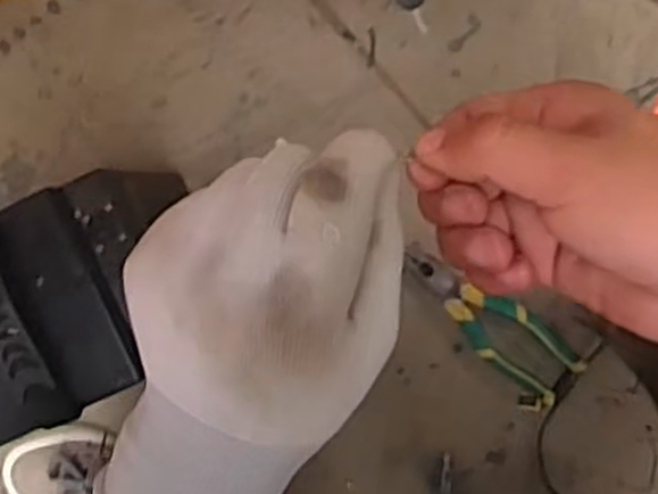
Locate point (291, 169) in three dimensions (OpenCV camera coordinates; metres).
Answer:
(-0.012, -0.025, 0.290)

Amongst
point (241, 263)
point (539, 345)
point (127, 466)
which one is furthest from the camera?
point (539, 345)

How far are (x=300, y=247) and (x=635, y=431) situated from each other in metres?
0.684

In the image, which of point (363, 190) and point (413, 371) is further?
point (413, 371)

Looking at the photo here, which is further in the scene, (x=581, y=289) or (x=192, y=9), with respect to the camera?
(x=192, y=9)

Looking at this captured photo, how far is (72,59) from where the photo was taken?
0.880m

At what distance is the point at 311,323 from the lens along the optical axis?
27.5 cm

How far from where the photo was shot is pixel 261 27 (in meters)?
0.867

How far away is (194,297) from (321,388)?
0.051 metres

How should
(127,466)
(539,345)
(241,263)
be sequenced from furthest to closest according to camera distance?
(539,345)
(127,466)
(241,263)

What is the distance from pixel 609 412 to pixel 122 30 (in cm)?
59.8

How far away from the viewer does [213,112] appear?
0.878 meters

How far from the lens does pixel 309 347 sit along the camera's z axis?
0.913 ft

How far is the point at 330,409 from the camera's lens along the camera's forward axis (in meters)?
0.301

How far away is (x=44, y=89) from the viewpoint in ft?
2.904

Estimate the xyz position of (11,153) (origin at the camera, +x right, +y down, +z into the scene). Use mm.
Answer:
(-320, -95, 889)

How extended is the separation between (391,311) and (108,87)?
63.9 centimetres

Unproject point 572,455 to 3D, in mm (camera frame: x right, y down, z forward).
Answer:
(234, 201, 873)

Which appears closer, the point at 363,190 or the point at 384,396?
the point at 363,190

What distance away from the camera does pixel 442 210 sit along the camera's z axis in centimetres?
32.9

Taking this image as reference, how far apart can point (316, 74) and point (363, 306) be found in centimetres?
59.6

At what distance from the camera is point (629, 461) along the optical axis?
867mm

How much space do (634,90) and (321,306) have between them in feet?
2.152
